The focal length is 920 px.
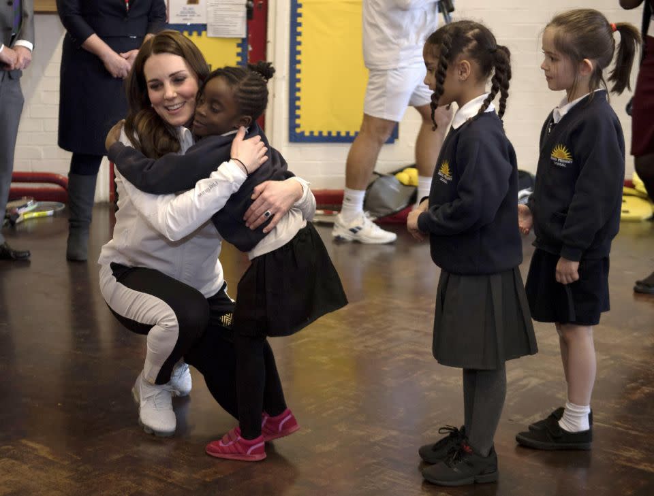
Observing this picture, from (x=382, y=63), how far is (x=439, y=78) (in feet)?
8.44

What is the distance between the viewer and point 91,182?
4.34 metres

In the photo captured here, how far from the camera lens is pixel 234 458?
2.30 metres

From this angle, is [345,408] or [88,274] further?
[88,274]

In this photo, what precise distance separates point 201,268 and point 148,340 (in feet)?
0.86

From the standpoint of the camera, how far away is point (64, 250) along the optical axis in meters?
4.50

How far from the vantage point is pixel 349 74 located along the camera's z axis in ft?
18.9

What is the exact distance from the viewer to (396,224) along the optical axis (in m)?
5.39

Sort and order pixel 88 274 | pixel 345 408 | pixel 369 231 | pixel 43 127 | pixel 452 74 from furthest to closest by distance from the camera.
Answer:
pixel 43 127
pixel 369 231
pixel 88 274
pixel 345 408
pixel 452 74

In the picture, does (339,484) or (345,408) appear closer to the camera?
(339,484)

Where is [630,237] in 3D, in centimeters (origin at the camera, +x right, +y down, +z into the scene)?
(167, -6, 507)

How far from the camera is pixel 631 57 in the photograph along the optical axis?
2480mm

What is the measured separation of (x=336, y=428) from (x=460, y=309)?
56 centimetres

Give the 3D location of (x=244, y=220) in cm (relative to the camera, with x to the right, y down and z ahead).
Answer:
(-20, -7, 227)

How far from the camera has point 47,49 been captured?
5.72 metres

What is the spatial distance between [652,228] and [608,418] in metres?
2.99

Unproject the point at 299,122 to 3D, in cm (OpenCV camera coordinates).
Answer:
(-18, -80, 588)

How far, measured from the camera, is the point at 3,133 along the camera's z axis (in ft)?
13.4

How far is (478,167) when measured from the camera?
207cm

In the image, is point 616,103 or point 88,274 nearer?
point 88,274

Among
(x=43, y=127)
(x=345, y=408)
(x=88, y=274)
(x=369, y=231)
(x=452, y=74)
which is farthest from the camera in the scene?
(x=43, y=127)

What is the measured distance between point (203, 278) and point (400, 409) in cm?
67

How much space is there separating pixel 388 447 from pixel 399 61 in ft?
8.77
